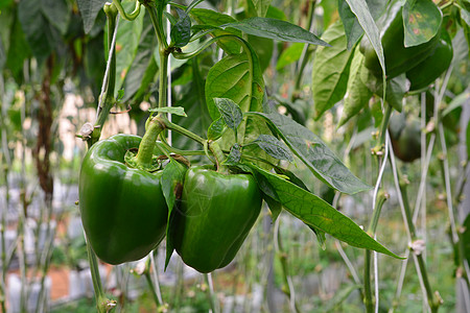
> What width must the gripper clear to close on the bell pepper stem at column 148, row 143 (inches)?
0.4 inches
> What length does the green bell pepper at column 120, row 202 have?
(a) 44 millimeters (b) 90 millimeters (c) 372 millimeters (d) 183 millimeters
b
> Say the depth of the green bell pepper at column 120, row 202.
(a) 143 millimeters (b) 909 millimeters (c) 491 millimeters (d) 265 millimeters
c
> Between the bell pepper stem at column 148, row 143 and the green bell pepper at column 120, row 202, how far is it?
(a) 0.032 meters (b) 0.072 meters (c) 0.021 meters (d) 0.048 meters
d
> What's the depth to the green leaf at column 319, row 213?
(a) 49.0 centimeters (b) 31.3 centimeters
a
